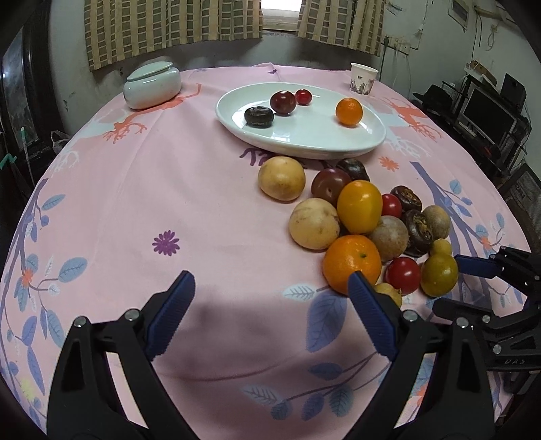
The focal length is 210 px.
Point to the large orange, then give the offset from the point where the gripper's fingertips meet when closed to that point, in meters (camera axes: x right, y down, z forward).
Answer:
(352,264), offset (0.054, -0.002, -0.003)

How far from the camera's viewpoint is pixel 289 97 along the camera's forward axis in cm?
28.5

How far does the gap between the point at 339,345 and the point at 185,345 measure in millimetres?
106

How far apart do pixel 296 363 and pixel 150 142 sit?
0.311m

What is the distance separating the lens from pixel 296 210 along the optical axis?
0.163 metres

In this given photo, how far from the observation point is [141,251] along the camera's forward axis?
15.4cm

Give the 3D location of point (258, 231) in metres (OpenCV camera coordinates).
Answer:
(-0.010, 0.014, 0.178)

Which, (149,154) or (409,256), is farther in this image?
(149,154)

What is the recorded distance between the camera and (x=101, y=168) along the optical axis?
0.213 m

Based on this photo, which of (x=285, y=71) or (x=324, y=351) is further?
(x=285, y=71)

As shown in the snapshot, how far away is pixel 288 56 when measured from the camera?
2.822ft

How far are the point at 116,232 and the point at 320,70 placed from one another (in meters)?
0.687

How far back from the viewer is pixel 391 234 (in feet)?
0.470

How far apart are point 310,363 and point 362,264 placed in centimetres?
7.6

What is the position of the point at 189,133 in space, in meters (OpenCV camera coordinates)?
(-0.115, -0.116, 0.266)

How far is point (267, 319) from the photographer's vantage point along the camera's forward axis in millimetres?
131

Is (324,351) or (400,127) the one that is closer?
(324,351)

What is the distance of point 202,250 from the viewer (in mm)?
162
